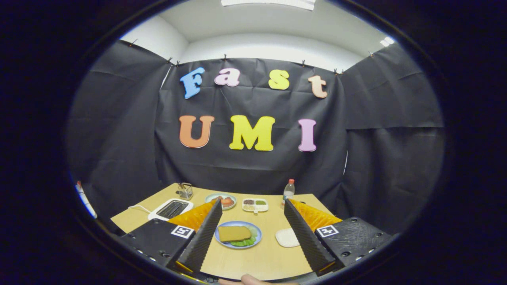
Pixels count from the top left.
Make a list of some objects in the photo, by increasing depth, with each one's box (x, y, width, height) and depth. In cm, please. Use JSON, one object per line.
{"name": "black electric grill", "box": [157, 201, 32, 18], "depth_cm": 34.1}
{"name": "bread slice", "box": [218, 226, 33, 16], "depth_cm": 36.2}
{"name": "metal utensil holder", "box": [176, 183, 17, 17], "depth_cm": 63.7}
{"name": "plastic bottle", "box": [281, 179, 14, 29], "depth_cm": 65.1}
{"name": "white dish", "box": [242, 198, 27, 15], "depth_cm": 65.4}
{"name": "colorful foam letter", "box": [180, 67, 25, 32], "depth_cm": 95.6}
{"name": "colorful foam letter", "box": [179, 116, 35, 32], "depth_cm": 96.1}
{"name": "colorful foam letter", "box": [214, 68, 26, 19], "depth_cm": 98.1}
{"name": "colorful foam letter", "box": [308, 75, 20, 23], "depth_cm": 99.6}
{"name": "colorful foam letter", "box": [269, 69, 21, 21], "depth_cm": 100.0}
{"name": "colorful foam letter", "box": [229, 115, 46, 36], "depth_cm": 101.1}
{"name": "colorful foam letter", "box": [298, 119, 18, 33], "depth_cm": 101.2}

